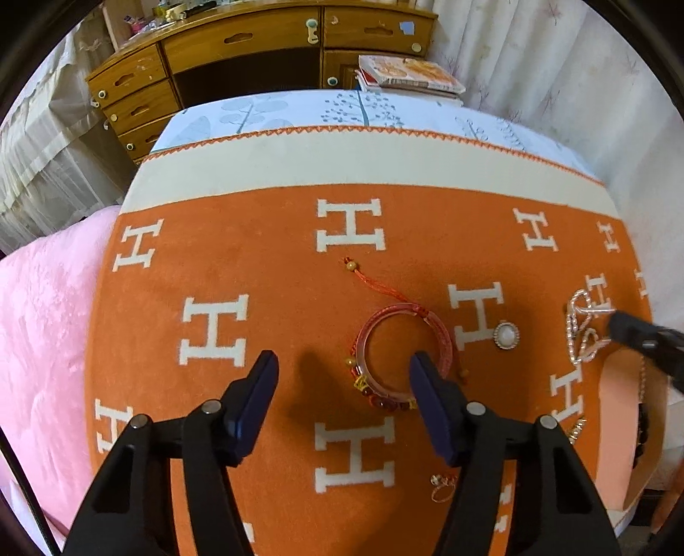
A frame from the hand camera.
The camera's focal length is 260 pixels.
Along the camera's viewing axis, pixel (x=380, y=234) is 17.4 cm out.
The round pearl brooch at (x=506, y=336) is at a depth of 15.1 cm.
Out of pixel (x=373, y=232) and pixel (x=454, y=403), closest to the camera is pixel (x=454, y=403).
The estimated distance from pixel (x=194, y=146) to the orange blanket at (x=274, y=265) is 16.8 cm.
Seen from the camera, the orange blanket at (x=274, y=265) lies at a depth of 16.3 cm.
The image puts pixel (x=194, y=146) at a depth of 20.3 cm.
